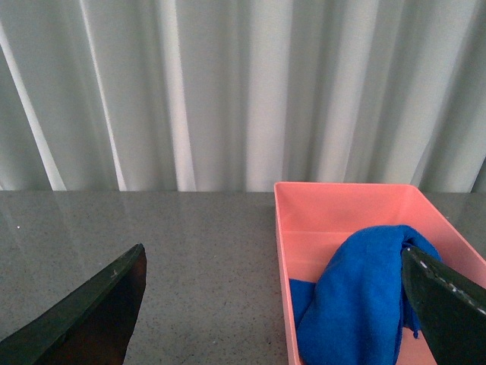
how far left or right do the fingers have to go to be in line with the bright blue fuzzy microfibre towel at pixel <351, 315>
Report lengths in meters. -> right 0.118 m
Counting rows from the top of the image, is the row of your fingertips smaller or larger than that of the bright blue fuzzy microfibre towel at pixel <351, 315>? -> smaller
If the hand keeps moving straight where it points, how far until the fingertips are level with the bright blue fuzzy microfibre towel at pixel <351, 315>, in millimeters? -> 151 mm
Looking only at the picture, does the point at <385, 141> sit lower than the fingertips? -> no
